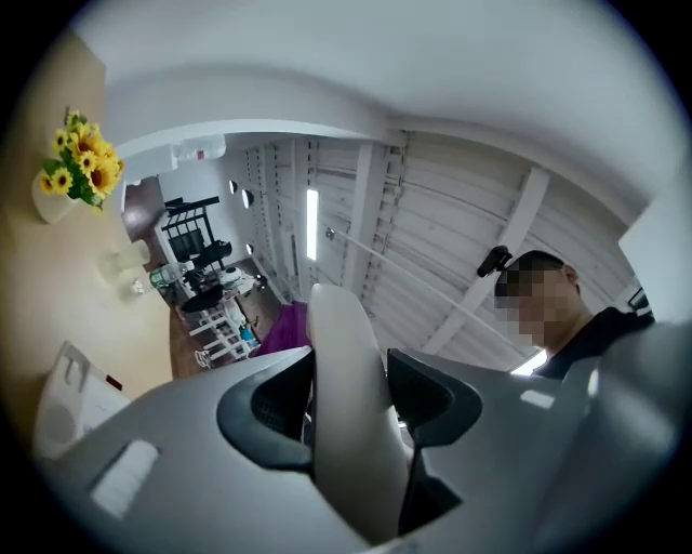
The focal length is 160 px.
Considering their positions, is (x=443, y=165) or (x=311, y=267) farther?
(x=311, y=267)

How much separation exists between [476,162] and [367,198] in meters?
1.254

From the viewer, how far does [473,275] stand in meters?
1.579

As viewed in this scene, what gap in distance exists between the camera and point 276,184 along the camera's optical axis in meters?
4.319

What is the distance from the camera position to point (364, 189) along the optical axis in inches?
70.54

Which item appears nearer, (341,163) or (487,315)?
(487,315)

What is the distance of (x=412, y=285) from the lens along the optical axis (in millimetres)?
2211

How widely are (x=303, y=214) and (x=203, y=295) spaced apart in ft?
8.330

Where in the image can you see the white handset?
(347, 400)

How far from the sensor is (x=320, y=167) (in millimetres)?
2708

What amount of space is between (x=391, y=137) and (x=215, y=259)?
2768mm

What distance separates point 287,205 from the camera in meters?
4.169

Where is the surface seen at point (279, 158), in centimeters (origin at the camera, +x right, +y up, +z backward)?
(-187.7, 313.0, -370.7)

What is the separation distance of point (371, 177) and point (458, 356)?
8.955 ft

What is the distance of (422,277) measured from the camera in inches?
82.24

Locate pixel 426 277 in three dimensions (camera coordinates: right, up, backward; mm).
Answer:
(1031, -55, -2036)

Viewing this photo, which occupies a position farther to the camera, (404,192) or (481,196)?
(404,192)

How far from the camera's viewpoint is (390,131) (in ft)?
4.227
